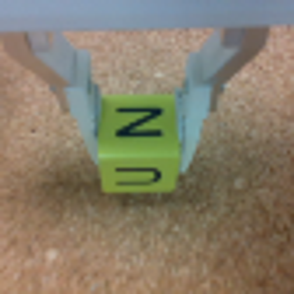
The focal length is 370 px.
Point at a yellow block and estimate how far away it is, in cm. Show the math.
Position in the image: (138, 145)
Endpoints: (99, 143), (176, 143)
Apparent size = 176 − 99 = 77 px
Physical size ≈ 3.4 cm
Distance from the camera = focal length × physical size ÷ apparent size = 370 × 3.4 ÷ 77 = 16.3 cm
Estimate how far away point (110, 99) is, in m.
0.178
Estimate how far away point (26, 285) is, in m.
0.178
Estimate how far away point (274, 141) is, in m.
0.217
